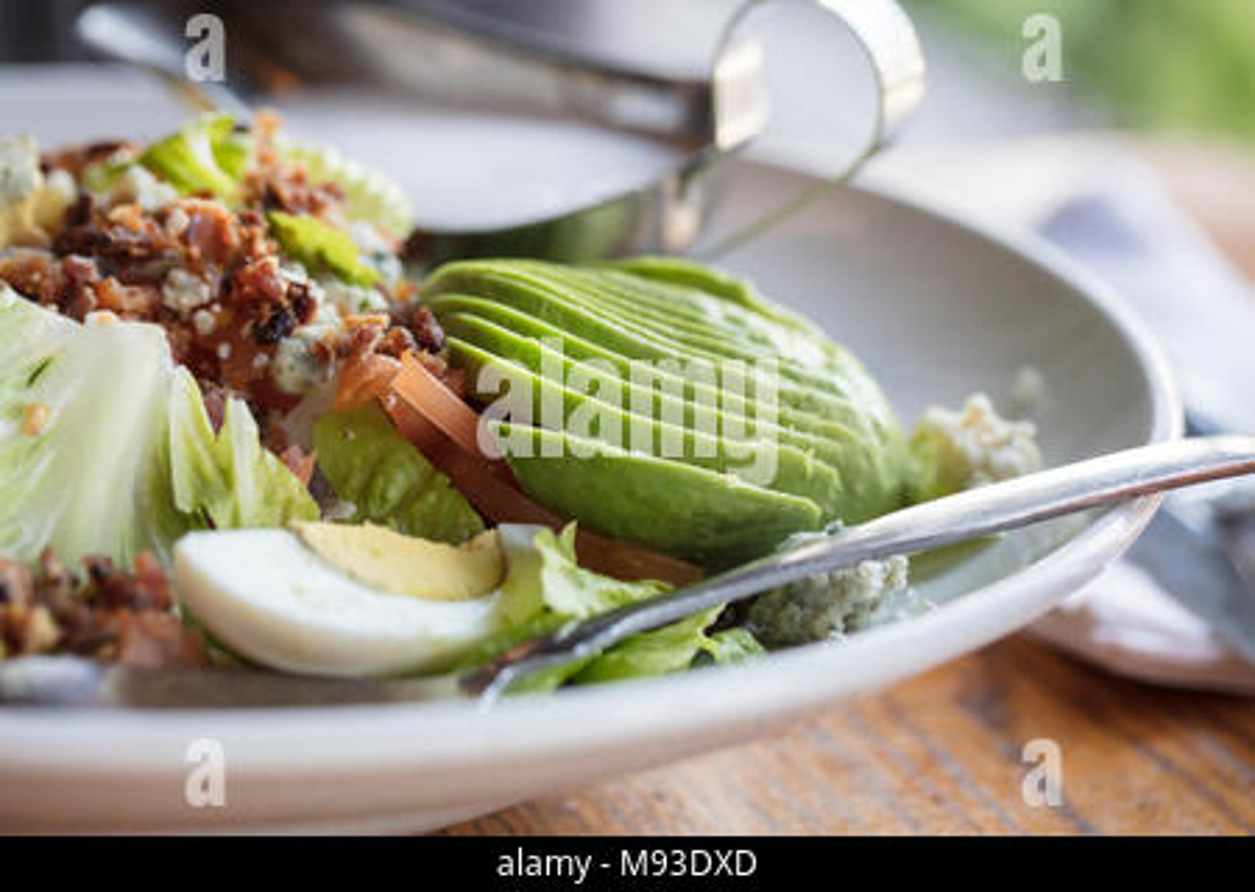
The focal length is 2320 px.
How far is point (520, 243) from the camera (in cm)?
51.3
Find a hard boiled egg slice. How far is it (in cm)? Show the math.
Pixel: (316, 609)
Opposite edges: (177, 572), (472, 645)
Size in the image = √((472 − 177)² + (645 − 572)²) = 304 px
Physical size ≈ 4.6 cm
Depth = focal length × physical size / size in the image = 2320 × 4.6 / 304 = 35.1 cm
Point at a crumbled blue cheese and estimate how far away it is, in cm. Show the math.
Pixel: (829, 600)
Opposite edges: (748, 625), (907, 578)
Size in the image = √((907 − 748)² + (625 − 578)²) = 166 px
Physical size ≈ 2.8 cm
Depth = focal length × physical size / size in the image = 2320 × 2.8 / 166 = 39.1 cm
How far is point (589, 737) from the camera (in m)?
0.32
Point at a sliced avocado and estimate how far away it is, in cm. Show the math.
Pixel: (676, 400)
Opposite edges: (425, 299), (910, 483)
Size in the image = √((910 − 425)² + (483 − 299)²) = 519 px
Physical size ≈ 9.5 cm
Depth = focal length × physical size / size in the image = 2320 × 9.5 / 519 = 42.5 cm
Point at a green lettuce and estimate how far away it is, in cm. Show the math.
Pixel: (573, 600)
Opposite edges: (503, 583), (729, 656)
Size in the image = √((729 − 503)² + (656 − 583)²) = 237 px
Physical size ≈ 3.8 cm
Depth = focal length × physical size / size in the image = 2320 × 3.8 / 237 = 37.2 cm
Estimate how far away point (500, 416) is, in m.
0.41
